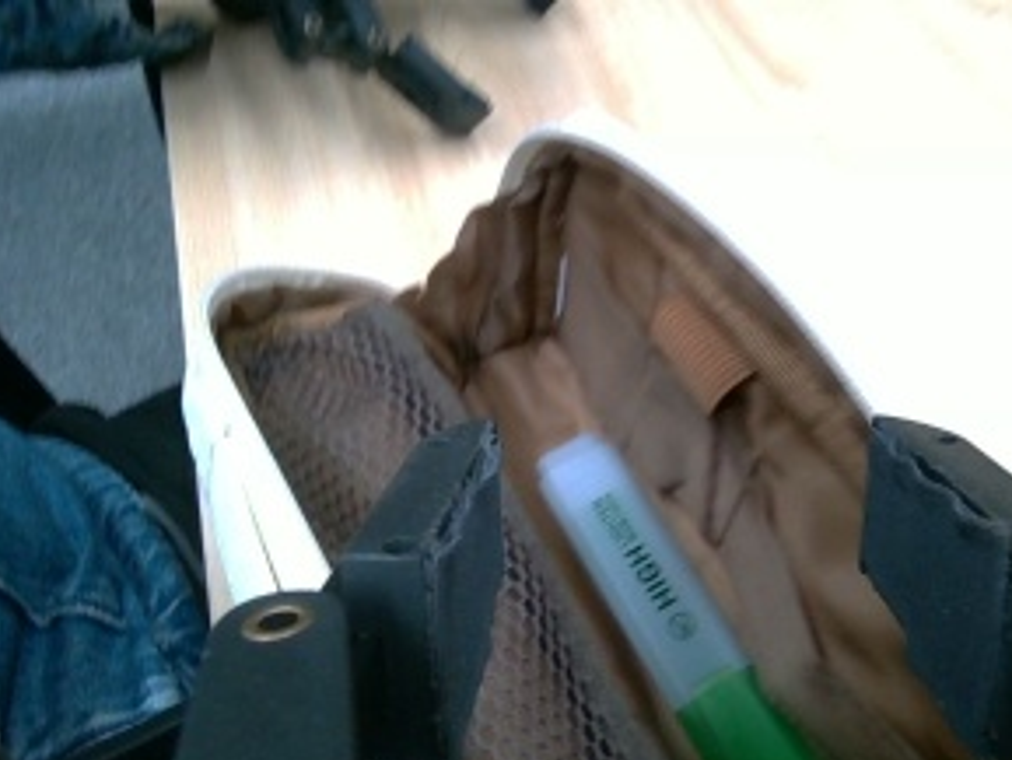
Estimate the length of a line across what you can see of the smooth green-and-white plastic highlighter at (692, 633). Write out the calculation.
True size ≈ 2.3 cm
Endpoints: (645, 662), (720, 617)
Apparent size = sqrt((720 - 645)^2 + (662 - 617)^2) = 87 px
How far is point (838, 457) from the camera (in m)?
0.139
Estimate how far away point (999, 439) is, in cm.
24.0
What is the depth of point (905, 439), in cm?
9.3
